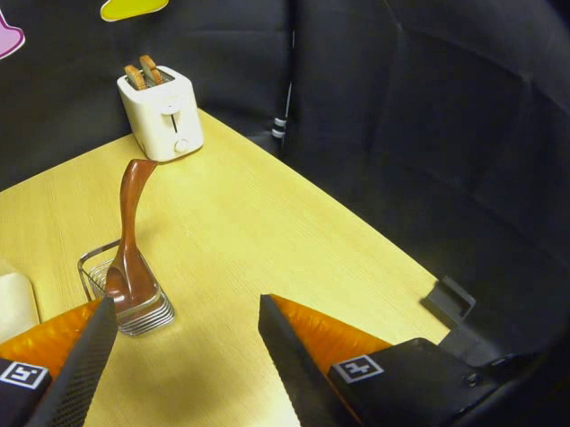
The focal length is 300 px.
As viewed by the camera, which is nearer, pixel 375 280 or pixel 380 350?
pixel 380 350

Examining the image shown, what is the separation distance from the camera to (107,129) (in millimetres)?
548

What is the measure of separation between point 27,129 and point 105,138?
0.656 ft

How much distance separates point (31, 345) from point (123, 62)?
24.60 inches

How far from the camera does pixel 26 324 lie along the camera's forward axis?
21.2cm

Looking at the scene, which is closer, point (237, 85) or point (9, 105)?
point (9, 105)

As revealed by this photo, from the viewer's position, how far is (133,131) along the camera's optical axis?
0.560 meters

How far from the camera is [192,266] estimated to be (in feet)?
1.208

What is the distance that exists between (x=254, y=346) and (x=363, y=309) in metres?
0.140

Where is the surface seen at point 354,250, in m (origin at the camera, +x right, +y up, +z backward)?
(0.101, -0.060, -0.404)

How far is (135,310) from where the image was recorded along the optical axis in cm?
23.8

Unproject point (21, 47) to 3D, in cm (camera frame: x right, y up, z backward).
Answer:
(-41.4, 32.4, -25.5)

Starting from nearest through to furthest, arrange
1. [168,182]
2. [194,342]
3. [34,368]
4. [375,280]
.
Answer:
[34,368] → [194,342] → [375,280] → [168,182]

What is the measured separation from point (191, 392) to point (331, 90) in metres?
0.686

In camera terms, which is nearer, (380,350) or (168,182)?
(380,350)

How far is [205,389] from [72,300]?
8.84 inches

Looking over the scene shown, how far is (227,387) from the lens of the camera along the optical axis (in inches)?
10.25

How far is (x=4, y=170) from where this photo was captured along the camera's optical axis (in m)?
0.391

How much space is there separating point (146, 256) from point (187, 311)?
0.116 meters

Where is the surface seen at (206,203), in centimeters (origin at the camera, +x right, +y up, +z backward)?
(-12.7, 1.8, -45.5)

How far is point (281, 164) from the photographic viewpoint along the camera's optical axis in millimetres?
536

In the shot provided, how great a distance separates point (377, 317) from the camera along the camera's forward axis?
0.333m

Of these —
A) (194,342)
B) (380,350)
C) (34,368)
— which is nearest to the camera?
(34,368)
